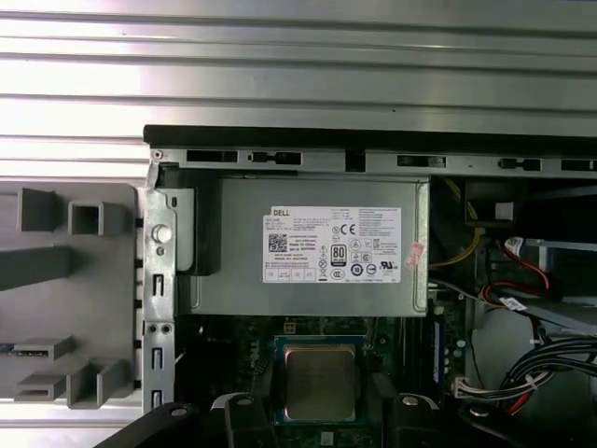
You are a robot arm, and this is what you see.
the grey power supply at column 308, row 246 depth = 20.7 centimetres
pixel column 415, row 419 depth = 10.1 centimetres
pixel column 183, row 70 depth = 36.1 centimetres
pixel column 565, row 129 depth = 37.3 centimetres
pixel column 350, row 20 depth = 36.5 centimetres
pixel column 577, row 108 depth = 37.3 centimetres
